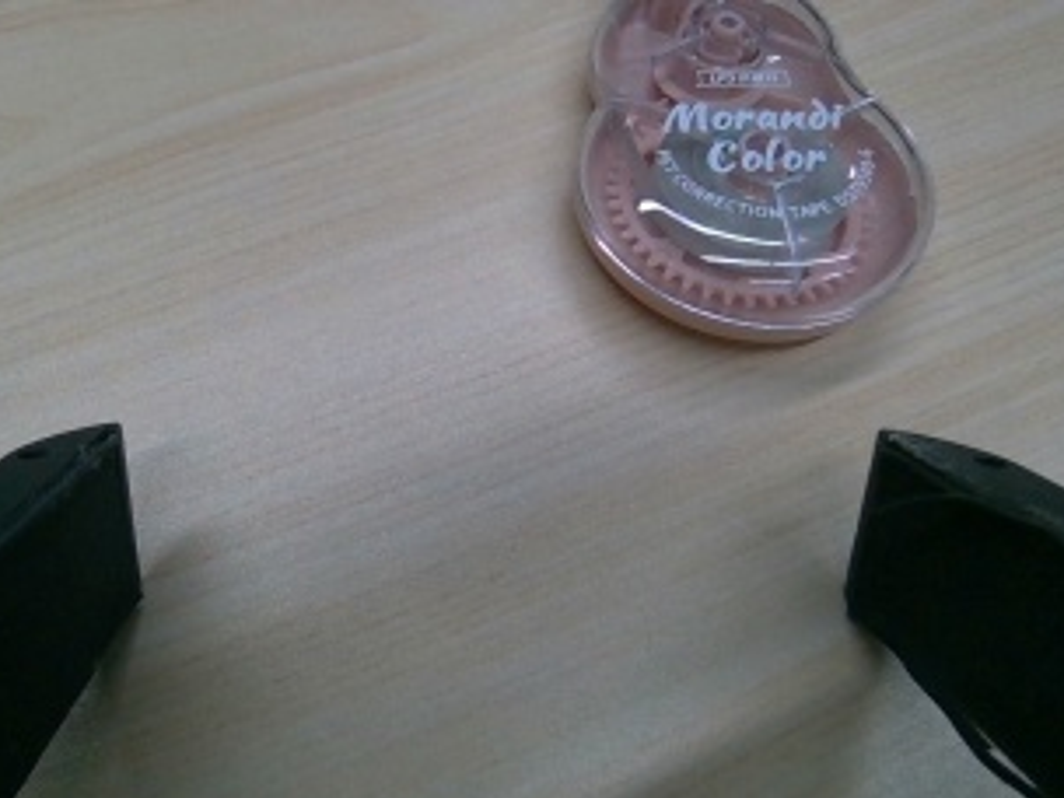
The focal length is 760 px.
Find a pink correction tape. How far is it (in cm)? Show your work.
Position in the image: (754, 208)
Endpoints: (582, 171), (922, 171)
Apparent span = 922 - 582 = 340 px
Real span: about 5.2 cm
Depth = focal length * real span / apparent span = 760 * 5.2 / 340 = 11.6 cm
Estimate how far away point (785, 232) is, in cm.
10.7
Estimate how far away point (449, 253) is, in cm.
12.3
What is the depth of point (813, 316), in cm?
10.9
